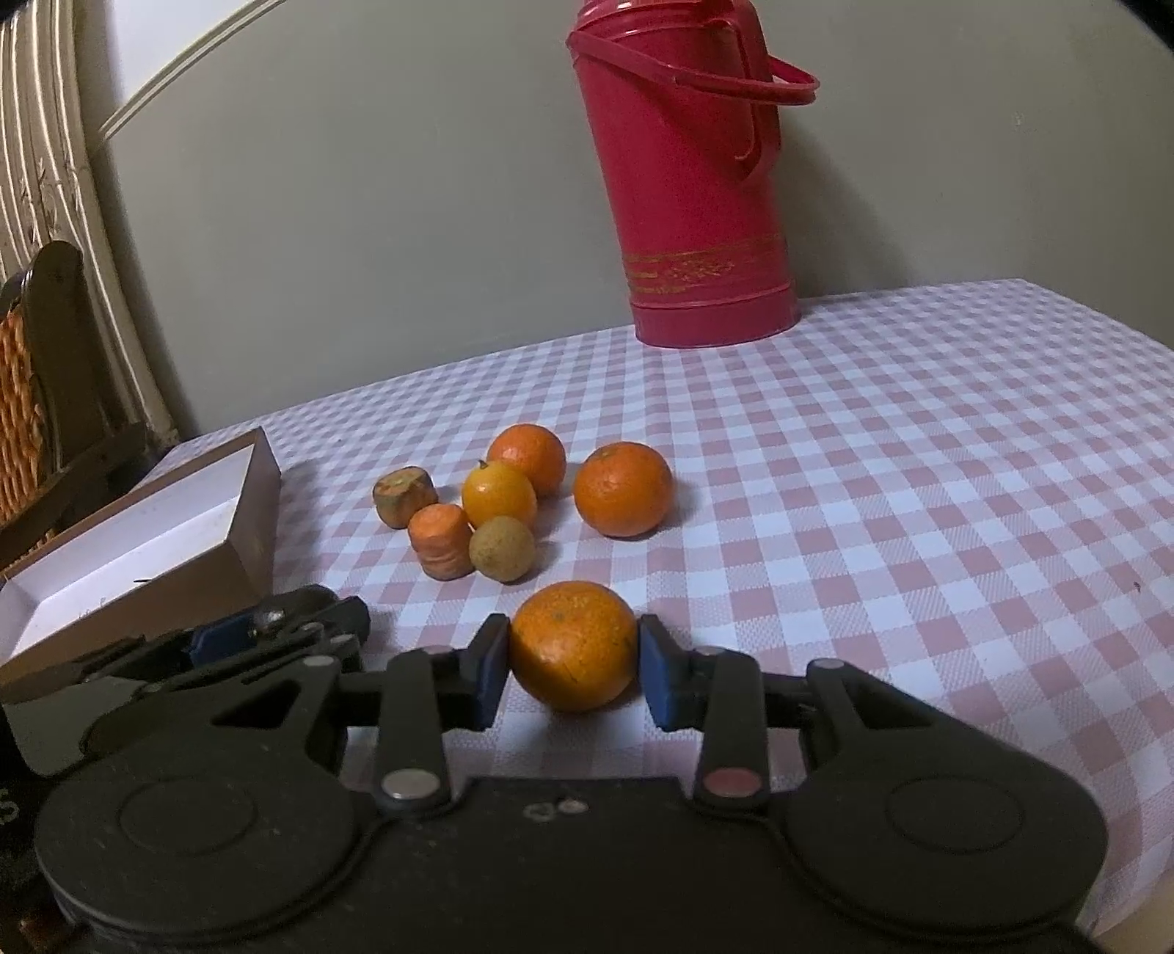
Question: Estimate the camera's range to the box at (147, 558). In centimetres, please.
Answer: 32.9 cm

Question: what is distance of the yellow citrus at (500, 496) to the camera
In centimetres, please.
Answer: 22.7 cm

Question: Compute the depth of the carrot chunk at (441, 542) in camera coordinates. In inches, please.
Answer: 8.8 in

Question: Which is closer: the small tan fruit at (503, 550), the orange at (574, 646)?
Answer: the orange

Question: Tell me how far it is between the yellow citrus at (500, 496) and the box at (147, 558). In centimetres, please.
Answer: 32.1 cm

